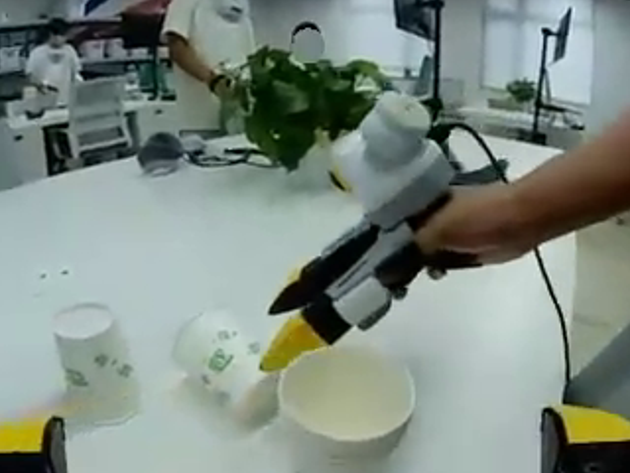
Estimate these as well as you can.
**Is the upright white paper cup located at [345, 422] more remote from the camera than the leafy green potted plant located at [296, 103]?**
no

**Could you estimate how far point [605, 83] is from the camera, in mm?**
About 4144 mm from the camera.

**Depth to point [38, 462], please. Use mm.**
It's about 68 mm away.

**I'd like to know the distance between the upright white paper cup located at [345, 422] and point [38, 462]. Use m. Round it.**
Straight line: 0.16 m.

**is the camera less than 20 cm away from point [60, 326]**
no

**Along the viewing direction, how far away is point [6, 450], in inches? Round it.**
3 in.

